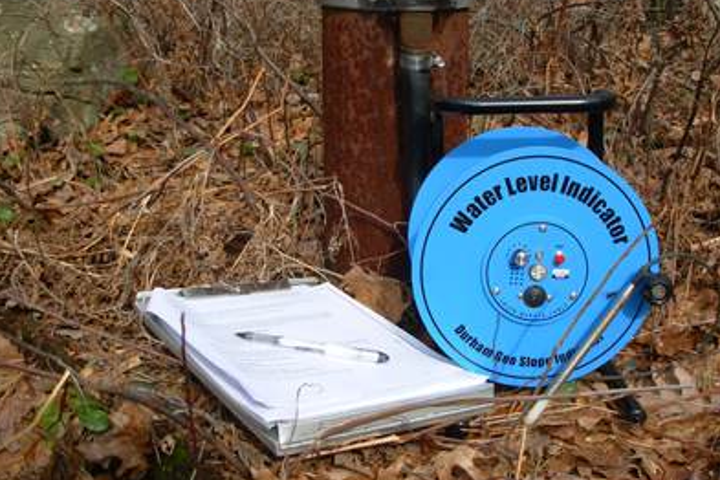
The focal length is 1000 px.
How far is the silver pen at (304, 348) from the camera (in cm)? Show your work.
Edge pixels: (236, 335), (389, 358)
Physical span parallel to the image plane ≈ 14.9 cm
Span in pixels = √((389 - 236)² + (358 - 335)²) = 155 px
Distance from the camera = focal length × physical span / span in pixels = 1000 × 14.9 / 155 = 96.1 cm
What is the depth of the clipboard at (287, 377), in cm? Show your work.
Edge pixels: (136, 299), (491, 408)
Physical span parallel to the image plane ≈ 32.9 cm
Span in pixels = √((491 - 136)² + (408 - 299)²) = 371 px
Distance from the camera = focal length × physical span / span in pixels = 1000 × 32.9 / 371 = 88.7 cm
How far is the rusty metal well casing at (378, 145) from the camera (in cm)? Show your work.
Edge pixels: (394, 12), (394, 278)
Physical span parallel to the image plane ≈ 28.9 cm
Span in pixels = 278 - 12 = 266 px
Distance from the camera = focal length × physical span / span in pixels = 1000 × 28.9 / 266 = 108.6 cm
